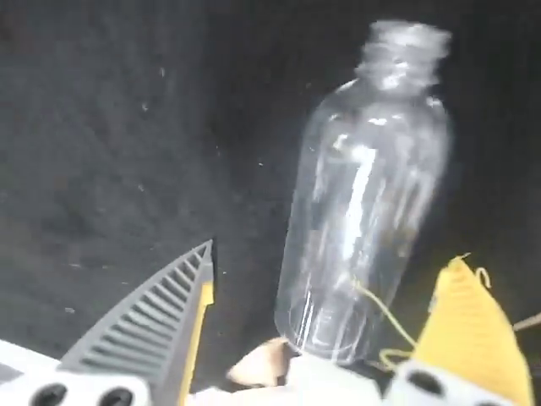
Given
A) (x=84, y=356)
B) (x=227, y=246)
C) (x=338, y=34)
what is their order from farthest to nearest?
(x=227, y=246), (x=338, y=34), (x=84, y=356)

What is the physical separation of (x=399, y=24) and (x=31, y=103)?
126 millimetres

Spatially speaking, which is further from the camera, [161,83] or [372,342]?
[372,342]

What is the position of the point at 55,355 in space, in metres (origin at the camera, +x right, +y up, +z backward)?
(-0.104, -0.080, -0.195)

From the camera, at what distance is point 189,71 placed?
0.428 feet

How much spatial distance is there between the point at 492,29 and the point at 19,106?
0.526 feet

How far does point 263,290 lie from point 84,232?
0.265 feet

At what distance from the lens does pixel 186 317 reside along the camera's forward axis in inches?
3.79

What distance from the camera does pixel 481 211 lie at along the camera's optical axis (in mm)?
157

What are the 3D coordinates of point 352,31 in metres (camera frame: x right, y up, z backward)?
(0.029, 0.053, -0.123)

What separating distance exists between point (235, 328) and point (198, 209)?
68 mm

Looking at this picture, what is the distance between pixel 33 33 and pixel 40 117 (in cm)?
2.8

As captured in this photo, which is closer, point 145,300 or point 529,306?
point 145,300

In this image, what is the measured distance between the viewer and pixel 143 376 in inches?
3.08

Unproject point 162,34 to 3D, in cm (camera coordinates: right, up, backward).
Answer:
(-3.1, 5.3, -12.4)

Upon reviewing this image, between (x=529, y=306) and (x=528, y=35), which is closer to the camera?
(x=528, y=35)

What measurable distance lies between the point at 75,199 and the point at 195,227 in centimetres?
4.8

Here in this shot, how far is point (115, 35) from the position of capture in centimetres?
12.4

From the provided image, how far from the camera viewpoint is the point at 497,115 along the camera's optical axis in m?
0.14

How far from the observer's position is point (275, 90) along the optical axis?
0.13 meters

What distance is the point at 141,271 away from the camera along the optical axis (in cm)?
17.0

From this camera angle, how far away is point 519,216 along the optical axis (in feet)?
0.52

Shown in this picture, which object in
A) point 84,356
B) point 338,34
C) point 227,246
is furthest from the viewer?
point 227,246
